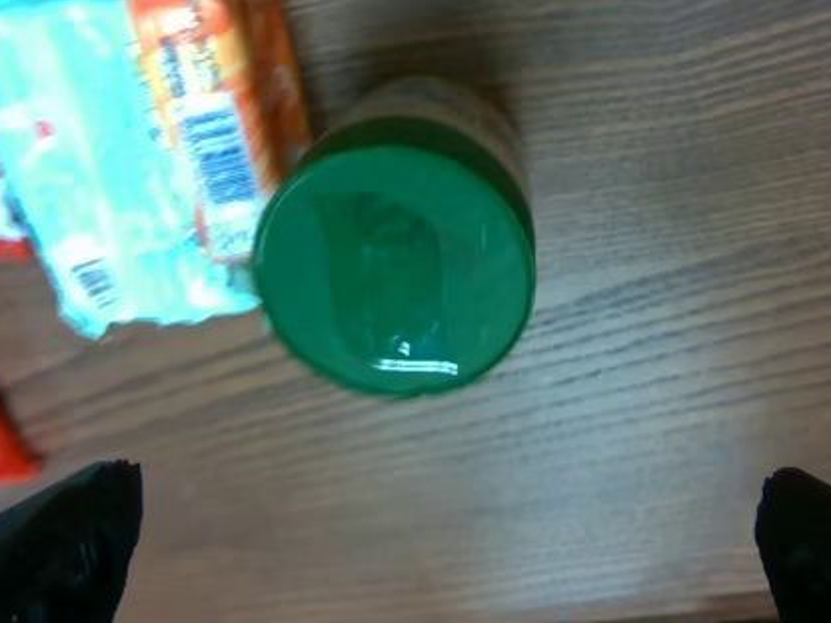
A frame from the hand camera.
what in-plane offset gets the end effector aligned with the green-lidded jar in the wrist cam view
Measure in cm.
1.3 centimeters left, then 1.4 centimeters up
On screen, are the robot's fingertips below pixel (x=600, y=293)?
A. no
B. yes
B
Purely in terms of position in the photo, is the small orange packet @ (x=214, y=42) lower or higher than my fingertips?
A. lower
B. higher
B
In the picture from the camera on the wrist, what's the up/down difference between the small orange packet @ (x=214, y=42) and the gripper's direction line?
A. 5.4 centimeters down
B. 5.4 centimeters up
B
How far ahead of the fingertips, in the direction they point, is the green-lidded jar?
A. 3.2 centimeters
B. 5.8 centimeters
B
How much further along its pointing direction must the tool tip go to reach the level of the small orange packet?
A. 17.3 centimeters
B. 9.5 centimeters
B
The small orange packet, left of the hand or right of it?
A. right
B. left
B
